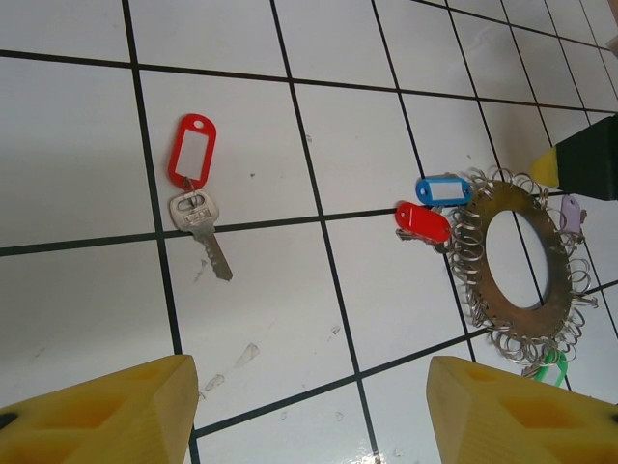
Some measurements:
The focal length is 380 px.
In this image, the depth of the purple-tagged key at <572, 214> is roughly 38.4 cm.
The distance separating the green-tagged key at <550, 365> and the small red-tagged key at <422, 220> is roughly 16.6 cm.
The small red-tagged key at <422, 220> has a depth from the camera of 28.0 cm.
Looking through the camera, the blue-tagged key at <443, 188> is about 30.1 cm away.
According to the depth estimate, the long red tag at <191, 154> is 21.7 cm from the camera.
